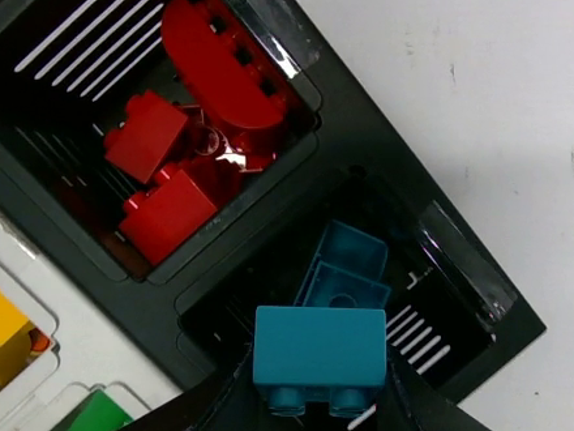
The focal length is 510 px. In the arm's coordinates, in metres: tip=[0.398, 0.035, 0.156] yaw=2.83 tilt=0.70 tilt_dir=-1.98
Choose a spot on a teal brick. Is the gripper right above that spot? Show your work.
Teal brick: at (318, 358)
Where the gripper would land: (321, 352)
Gap right in the picture ≈ -0.002 m
Gap up in the picture ≈ 0.006 m
Picture right, in the arm's axes = (cos(yaw), sin(yaw)) = (cos(2.83), sin(2.83)) = (-0.952, 0.307)
Picture up, in the arm's axes = (-sin(yaw), cos(yaw)) = (-0.307, -0.952)
Move = gap right * picture right + gap up * picture up = -0.002 * (-0.952, 0.307) + 0.006 * (-0.307, -0.952) = (0.000, -0.006) m
Goal = tip + move = (0.398, 0.035) + (0.000, -0.006) = (0.398, 0.029) m
Length of the move = sqrt(0.000^2 + (-0.006)^2) = 0.006 m
Lined up (within 0.02 m)? 0.006 < 0.02, so yes
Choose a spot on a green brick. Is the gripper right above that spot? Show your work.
Green brick: at (95, 417)
Where the gripper would land: (321, 352)
Gap right in the picture ≈ -0.074 m
Gap up in the picture ≈ -0.028 m
Picture right, in the arm's axes = (cos(yaw), sin(yaw)) = (cos(2.83), sin(2.83)) = (-0.952, 0.307)
Picture up, in the arm's axes = (-sin(yaw), cos(yaw)) = (-0.307, -0.952)
Move = gap right * picture right + gap up * picture up = -0.074 * (-0.952, 0.307) + (-0.028) * (-0.307, -0.952) = (0.079, 0.004) m
Goal = tip + move = (0.398, 0.035) + (0.079, 0.004) = (0.477, 0.039) m
Length of the move = sqrt(0.079^2 + 0.004^2) = 0.079 m
Lined up (within 0.02 m)? 0.079 >= 0.02, so no
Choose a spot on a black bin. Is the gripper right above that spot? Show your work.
Black bin: at (474, 318)
Where the gripper would land: (321, 352)
Gap right in the picture ≈ 0.053 m
Gap up in the picture ≈ 0.005 m
Picture right, in the arm's axes = (cos(yaw), sin(yaw)) = (cos(2.83), sin(2.83)) = (-0.952, 0.307)
Picture up, in the arm's axes = (-sin(yaw), cos(yaw)) = (-0.307, -0.952)
Move = gap right * picture right + gap up * picture up = 0.053 * (-0.952, 0.307) + 0.005 * (-0.307, -0.952) = (-0.052, 0.012) m
Goal = tip + move = (0.398, 0.035) + (-0.052, 0.012) = (0.346, 0.047) m
Length of the move = sqrt((-0.052)^2 + 0.012^2) = 0.053 m
Lined up (within 0.02 m)? 0.053 >= 0.02, so no
